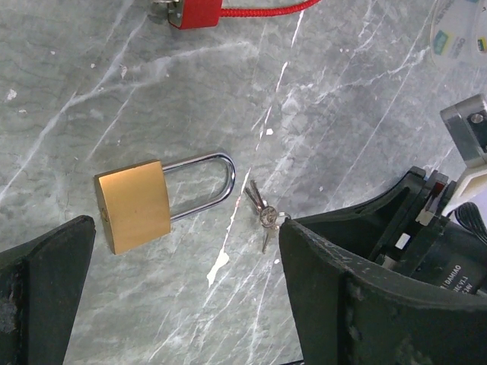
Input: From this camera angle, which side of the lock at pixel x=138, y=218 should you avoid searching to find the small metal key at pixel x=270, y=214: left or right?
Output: Left.
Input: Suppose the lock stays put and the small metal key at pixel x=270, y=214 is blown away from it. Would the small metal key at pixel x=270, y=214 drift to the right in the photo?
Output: Yes.
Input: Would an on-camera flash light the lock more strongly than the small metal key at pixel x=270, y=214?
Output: Yes.
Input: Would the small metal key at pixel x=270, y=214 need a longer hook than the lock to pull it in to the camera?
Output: Yes.
